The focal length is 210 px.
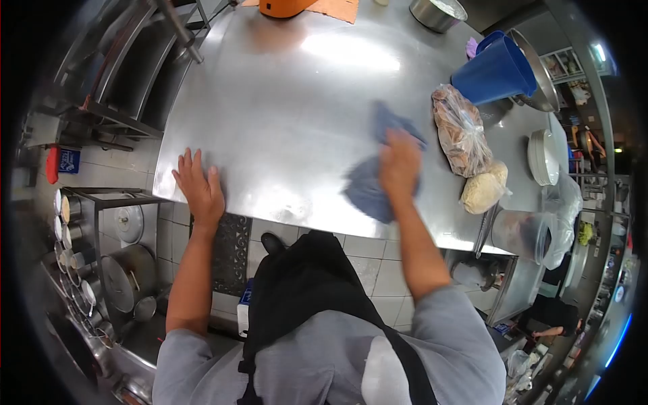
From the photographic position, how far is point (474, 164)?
0.456 m

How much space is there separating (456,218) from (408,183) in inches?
9.04

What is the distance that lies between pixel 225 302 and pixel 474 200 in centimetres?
170.7

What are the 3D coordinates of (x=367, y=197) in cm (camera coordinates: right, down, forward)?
(8.4, -2.1, 45.7)

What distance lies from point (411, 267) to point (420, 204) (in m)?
0.199

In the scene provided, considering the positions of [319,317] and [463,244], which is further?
[463,244]

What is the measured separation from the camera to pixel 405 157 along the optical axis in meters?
0.447

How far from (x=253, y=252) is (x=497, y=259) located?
6.014 feet

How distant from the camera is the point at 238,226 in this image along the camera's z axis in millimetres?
1234

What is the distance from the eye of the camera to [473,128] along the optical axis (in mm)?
432

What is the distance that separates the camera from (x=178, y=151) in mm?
387

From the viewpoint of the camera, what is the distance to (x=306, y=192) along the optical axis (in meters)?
0.465

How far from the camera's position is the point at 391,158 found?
44.3 cm

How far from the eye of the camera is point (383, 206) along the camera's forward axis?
448 mm

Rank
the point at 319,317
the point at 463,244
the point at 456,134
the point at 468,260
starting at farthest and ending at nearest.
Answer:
1. the point at 468,260
2. the point at 463,244
3. the point at 456,134
4. the point at 319,317

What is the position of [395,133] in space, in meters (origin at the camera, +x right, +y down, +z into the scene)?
(0.156, -0.174, 0.452)

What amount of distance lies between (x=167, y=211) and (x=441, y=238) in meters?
1.477

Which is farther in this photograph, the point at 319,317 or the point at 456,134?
the point at 456,134

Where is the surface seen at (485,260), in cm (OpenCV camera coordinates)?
(116.1, 39.9, 118.5)

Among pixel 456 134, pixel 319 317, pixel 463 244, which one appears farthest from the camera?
pixel 463 244

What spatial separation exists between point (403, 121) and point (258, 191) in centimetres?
38.5

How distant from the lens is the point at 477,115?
17.66 inches
